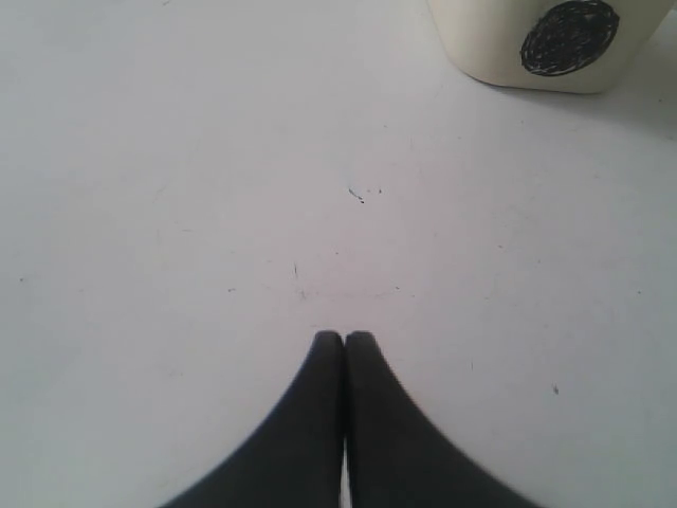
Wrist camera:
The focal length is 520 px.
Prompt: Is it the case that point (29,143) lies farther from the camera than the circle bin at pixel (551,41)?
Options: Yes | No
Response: No

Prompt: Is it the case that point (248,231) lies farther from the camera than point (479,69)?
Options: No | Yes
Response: No

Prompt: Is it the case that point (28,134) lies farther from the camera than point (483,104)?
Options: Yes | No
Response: No

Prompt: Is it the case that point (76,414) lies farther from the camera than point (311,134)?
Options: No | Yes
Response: No

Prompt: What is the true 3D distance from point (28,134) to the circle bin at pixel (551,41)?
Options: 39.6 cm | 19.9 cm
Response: 39.6 cm

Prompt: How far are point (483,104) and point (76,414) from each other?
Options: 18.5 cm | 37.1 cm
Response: 37.1 cm

